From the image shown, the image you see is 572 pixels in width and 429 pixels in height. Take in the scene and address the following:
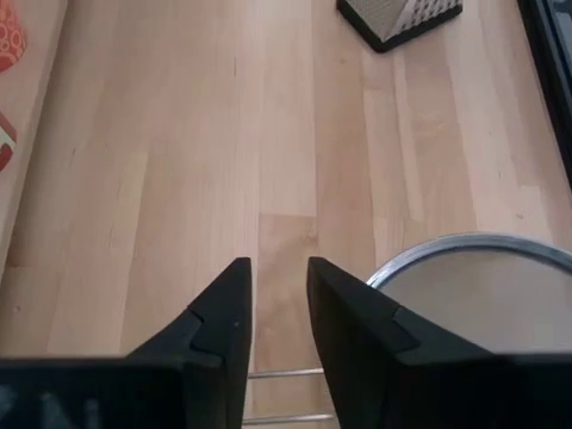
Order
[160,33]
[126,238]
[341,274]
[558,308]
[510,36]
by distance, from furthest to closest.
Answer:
[510,36], [160,33], [126,238], [558,308], [341,274]

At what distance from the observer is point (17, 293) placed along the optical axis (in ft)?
0.807

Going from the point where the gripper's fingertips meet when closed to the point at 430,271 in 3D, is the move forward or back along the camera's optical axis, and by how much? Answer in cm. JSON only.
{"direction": "forward", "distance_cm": 15.0}

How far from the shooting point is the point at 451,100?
0.387 metres

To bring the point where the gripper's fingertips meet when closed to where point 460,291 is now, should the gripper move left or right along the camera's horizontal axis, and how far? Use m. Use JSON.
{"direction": "right", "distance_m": 0.112}

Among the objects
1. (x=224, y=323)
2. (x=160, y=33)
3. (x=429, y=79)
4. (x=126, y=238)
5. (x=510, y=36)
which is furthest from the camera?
(x=510, y=36)

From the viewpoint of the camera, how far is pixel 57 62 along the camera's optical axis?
0.314m

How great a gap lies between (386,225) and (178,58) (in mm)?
235

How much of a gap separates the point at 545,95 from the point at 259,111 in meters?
0.295

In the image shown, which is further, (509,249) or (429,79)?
(429,79)

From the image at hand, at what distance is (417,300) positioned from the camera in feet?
0.860

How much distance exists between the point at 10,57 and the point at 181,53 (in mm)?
141

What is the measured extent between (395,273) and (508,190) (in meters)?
0.172

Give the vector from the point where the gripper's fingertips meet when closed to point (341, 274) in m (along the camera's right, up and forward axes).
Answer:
(0.014, 0.004, -0.016)

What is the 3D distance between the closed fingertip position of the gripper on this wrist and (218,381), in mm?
61

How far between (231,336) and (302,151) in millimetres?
281

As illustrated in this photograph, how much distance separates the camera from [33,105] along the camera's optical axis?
0.822 ft

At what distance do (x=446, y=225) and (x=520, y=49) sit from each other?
0.239m

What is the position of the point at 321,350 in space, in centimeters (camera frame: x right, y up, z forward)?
(0.8, -3.3, 9.4)

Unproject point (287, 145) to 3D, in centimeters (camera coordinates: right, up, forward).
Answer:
(0.1, 5.9, 33.2)

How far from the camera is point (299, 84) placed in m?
0.358

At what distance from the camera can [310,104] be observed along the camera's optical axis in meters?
0.352

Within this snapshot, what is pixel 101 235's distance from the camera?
10.73 inches

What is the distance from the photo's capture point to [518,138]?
38.7cm

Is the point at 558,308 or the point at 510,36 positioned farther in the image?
the point at 510,36

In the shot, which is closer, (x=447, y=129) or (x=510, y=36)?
(x=447, y=129)

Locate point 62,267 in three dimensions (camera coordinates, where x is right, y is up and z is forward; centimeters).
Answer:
(-16.0, -3.8, 25.9)
